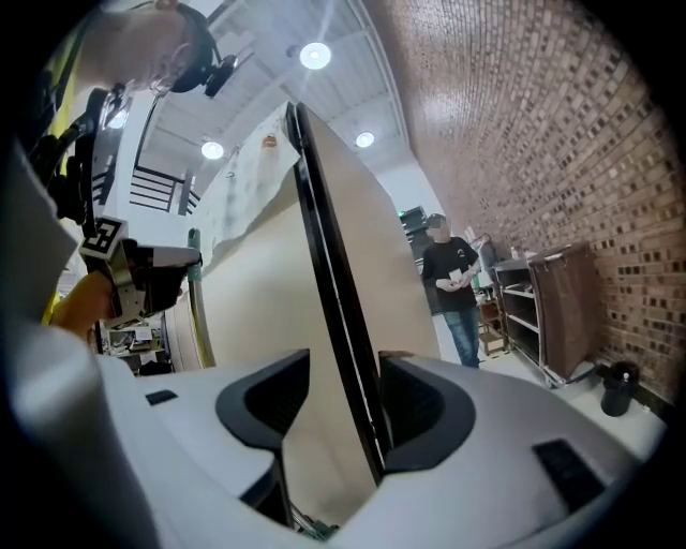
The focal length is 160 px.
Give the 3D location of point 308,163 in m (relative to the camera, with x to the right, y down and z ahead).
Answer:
(-0.080, -0.239, 0.314)

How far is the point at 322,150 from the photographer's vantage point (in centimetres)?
34.5

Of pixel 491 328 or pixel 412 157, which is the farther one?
pixel 412 157

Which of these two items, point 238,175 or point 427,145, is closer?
point 238,175

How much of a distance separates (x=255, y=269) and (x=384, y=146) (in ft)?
17.951

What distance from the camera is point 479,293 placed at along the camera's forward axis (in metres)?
1.743

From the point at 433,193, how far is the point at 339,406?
455.3cm

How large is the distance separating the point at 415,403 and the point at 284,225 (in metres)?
0.323

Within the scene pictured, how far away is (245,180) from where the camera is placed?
379 mm

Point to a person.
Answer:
(450, 283)

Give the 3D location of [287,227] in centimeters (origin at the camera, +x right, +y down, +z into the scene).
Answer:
(-10.9, -8.5, 29.7)

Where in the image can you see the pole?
(197, 310)

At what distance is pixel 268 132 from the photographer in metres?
0.347

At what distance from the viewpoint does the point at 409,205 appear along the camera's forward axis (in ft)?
12.440

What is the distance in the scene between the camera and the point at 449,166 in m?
2.185

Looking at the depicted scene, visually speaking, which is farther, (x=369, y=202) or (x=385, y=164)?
(x=385, y=164)

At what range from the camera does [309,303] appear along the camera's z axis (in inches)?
10.42

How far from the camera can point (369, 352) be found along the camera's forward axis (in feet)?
0.810

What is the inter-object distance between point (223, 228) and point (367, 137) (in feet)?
15.813
